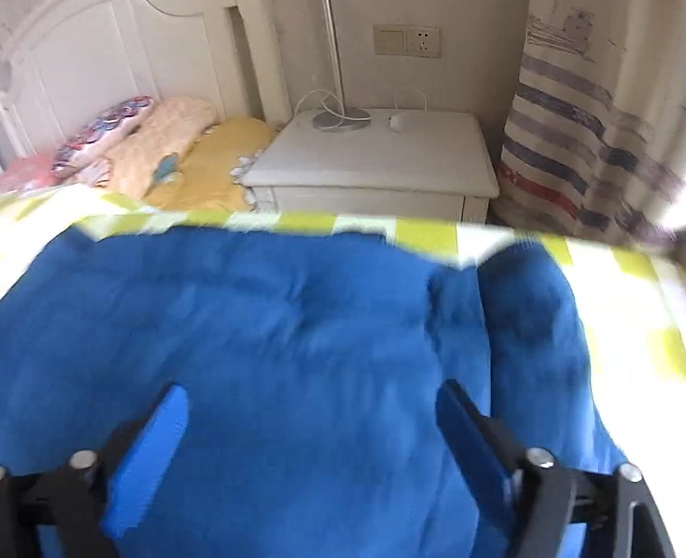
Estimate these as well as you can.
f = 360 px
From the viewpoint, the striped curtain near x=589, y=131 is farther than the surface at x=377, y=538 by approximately 365mm.
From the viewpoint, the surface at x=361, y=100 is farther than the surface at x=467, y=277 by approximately 679mm.
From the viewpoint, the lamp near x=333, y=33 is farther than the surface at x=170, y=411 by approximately 664mm.
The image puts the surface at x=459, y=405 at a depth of 99mm.
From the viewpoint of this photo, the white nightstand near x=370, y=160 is 724mm away.
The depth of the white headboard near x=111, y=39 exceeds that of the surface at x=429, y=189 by 135mm.
